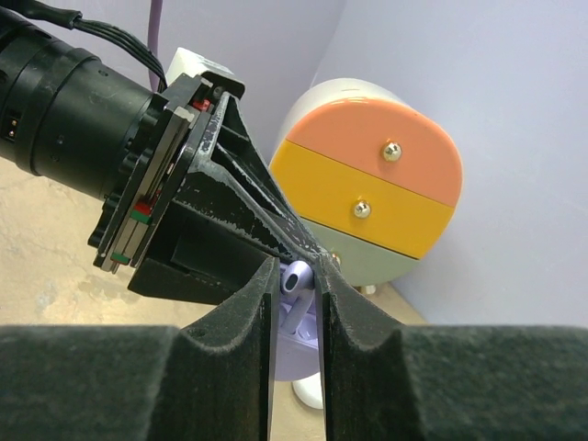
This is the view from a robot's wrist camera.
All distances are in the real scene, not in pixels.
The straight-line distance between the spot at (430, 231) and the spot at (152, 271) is 37 centimetres.
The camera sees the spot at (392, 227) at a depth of 44 centimetres.
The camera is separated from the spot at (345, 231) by 44 centimetres.
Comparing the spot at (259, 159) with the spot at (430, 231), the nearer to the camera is the spot at (259, 159).
